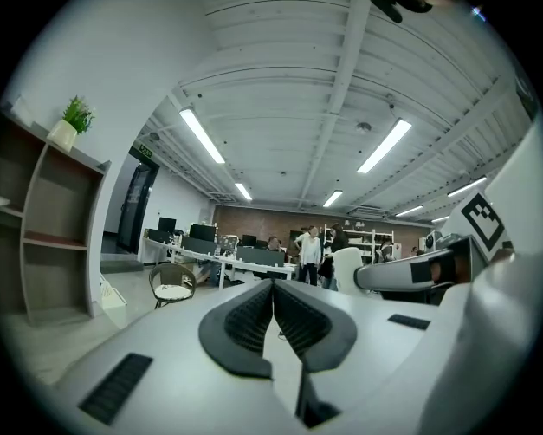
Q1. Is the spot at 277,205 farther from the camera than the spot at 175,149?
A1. yes

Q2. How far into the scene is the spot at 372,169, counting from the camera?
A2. approximately 2.28 m

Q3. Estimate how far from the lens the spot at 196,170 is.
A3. approximately 2.96 m

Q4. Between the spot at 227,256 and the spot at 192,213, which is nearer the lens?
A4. the spot at 227,256

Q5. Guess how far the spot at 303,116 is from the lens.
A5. approximately 1.54 m

